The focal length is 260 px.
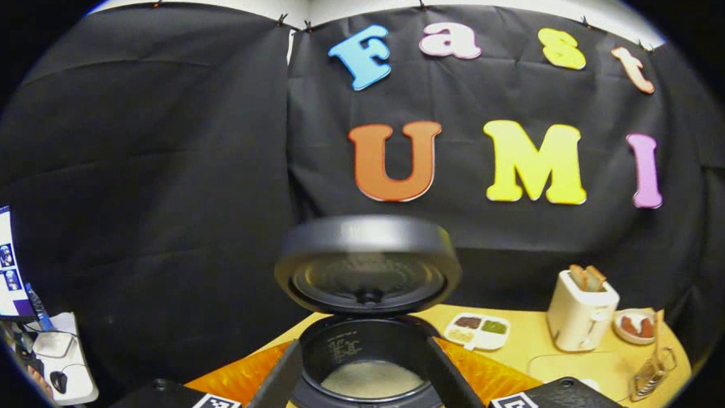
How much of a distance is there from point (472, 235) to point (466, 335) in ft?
1.22

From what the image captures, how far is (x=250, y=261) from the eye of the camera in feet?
2.77

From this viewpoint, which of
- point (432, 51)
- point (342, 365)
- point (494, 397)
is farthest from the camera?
point (432, 51)

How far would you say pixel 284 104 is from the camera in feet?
3.25

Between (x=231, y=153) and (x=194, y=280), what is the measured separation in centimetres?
51.3

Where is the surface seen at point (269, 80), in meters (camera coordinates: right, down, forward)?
(-0.398, -0.609, 0.933)

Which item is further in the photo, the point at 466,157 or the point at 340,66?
the point at 340,66

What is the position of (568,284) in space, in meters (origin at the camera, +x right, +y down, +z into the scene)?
(0.478, 0.196, 0.426)

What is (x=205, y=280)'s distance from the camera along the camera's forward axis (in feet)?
2.35

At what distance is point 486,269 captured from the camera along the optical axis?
0.73 meters

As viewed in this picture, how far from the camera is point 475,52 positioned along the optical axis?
2.437ft

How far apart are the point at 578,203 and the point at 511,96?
0.46 meters

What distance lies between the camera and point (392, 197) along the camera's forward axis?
2.852 feet

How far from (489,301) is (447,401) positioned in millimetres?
777

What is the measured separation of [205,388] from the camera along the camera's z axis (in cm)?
7.1

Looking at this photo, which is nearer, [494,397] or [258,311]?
[494,397]

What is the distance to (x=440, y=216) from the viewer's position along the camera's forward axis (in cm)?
80.4

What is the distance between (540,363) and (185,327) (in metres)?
1.03

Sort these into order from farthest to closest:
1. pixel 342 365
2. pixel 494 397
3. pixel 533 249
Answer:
pixel 533 249, pixel 342 365, pixel 494 397

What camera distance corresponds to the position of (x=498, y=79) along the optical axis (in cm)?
72.1

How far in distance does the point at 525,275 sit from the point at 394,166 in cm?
60.7

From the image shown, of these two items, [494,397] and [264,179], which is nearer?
[494,397]

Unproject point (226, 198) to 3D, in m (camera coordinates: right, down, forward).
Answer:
(-0.471, -0.032, 0.804)
